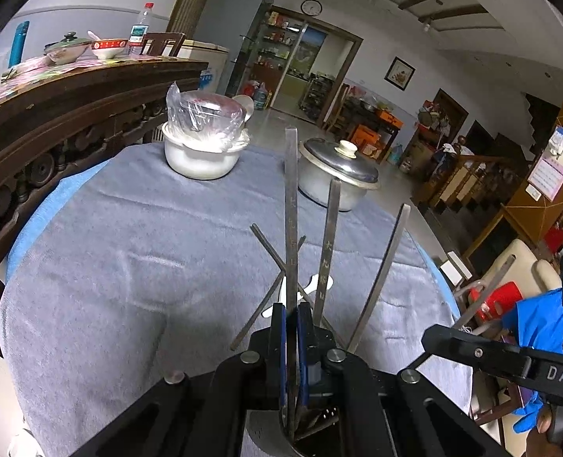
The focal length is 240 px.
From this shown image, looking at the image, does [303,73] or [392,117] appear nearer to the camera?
[392,117]

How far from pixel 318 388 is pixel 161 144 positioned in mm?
604

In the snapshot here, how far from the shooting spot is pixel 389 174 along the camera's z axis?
3754mm

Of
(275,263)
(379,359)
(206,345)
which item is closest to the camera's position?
(206,345)

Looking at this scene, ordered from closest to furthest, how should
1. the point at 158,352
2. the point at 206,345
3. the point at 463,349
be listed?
the point at 463,349
the point at 158,352
the point at 206,345

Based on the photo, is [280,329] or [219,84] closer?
[280,329]

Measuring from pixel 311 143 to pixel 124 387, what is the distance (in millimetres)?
555

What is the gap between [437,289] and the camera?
0.467 meters

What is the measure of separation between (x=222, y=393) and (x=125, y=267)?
0.265m

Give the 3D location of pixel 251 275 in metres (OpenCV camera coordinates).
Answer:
(-0.041, 0.064, 0.324)

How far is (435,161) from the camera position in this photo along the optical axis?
2760 millimetres

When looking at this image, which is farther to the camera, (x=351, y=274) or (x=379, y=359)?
(x=351, y=274)

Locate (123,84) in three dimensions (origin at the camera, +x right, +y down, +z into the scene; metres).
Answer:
(-0.334, -0.314, 0.360)

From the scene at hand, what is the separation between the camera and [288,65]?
3817mm

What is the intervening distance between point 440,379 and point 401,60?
515.8cm

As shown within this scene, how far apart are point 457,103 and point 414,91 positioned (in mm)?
1103

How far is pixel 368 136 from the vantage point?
3.961m

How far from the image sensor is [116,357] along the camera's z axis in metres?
0.173

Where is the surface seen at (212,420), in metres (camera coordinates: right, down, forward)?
(-0.019, 0.050, 0.047)

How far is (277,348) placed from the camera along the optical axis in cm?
8.2

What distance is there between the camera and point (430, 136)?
419.9cm

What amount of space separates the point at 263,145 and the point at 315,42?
3.141m

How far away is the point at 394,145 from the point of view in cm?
438.0
